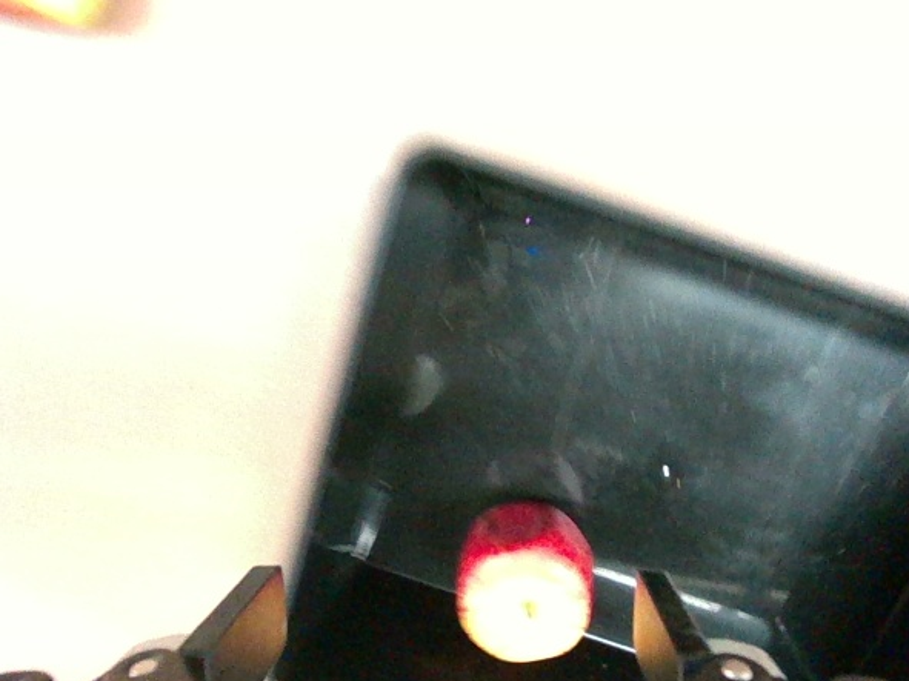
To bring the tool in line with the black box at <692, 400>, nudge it right.
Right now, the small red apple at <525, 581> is 124 mm from the gripper tips.
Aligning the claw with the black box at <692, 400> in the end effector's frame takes 114 mm to the right and 36 mm up.
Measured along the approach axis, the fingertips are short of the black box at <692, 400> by 155 mm.
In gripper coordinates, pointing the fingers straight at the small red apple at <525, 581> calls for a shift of 23 mm to the right and 45 mm down.
